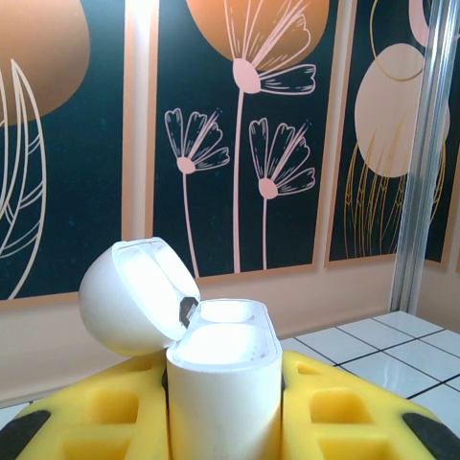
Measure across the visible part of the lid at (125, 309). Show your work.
True size ≈ 2.7 cm
Opposite edges: (93, 337), (181, 261)
Size in the image = √((181 − 93)² + (337 − 261)²) = 116 px
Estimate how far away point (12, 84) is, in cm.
40.5
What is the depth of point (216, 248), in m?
0.578
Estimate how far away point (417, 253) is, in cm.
80.3
